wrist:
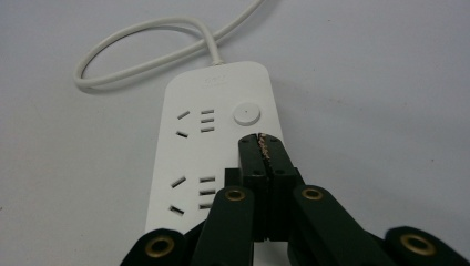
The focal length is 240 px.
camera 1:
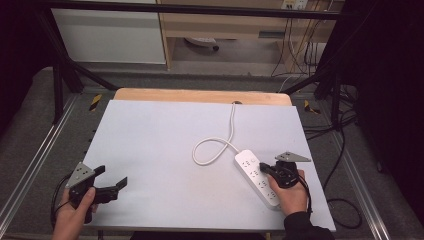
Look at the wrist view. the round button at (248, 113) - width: 14 mm
